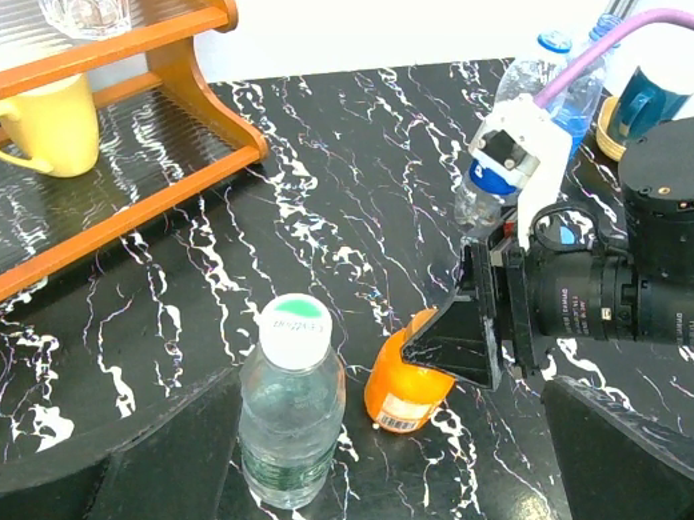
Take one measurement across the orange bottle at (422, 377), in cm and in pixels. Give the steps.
Actual span ≈ 6.2 cm
Endpoints: (381, 351), (447, 393)
Span in the image = √((447 − 381)² + (393 − 351)²) = 78 px
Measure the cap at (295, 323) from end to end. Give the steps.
Actual span ≈ 3.5 cm
Endpoints: (295, 294), (295, 370)
Span in the image = 370 − 294 = 76 px
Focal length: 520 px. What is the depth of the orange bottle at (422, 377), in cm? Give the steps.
Depth = focal length × actual span ÷ span in the image = 520 × 6.2 ÷ 78 = 41.3 cm
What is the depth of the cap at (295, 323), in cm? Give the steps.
Depth = focal length × actual span ÷ span in the image = 520 × 3.5 ÷ 76 = 23.9 cm
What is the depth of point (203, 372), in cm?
45.0
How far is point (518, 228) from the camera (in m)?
0.297
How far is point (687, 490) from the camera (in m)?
0.078
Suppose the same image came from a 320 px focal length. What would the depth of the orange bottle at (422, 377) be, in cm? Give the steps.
Depth = focal length × actual span ÷ span in the image = 320 × 6.2 ÷ 78 = 25.4 cm
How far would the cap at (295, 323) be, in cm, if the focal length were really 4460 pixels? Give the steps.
Depth = focal length × actual span ÷ span in the image = 4460 × 3.5 ÷ 76 = 205.4 cm
